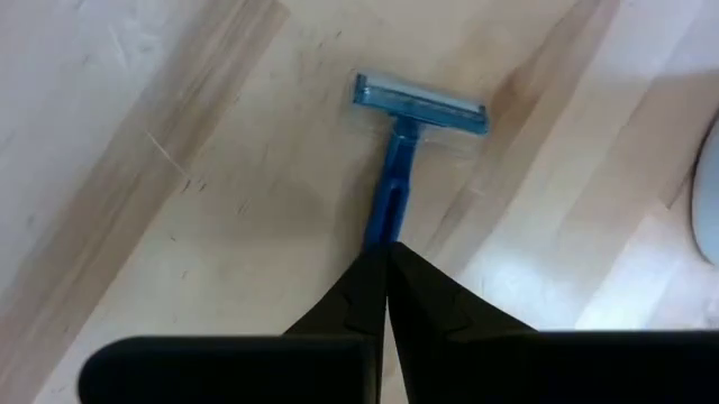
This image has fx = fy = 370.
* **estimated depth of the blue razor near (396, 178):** 11.7 cm
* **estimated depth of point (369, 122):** 11.8 cm
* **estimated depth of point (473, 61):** 12.7 cm
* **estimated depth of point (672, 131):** 17.2 cm
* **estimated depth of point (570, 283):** 16.9 cm
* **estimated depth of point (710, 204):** 16.8 cm
